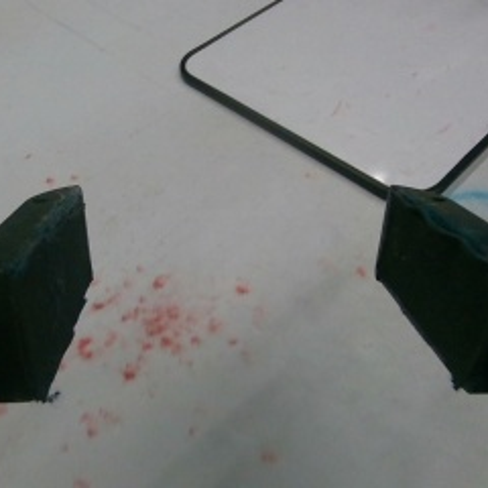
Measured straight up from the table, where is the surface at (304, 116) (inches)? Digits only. 0.0
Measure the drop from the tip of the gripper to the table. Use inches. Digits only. 2.5
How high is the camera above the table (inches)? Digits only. 5.8
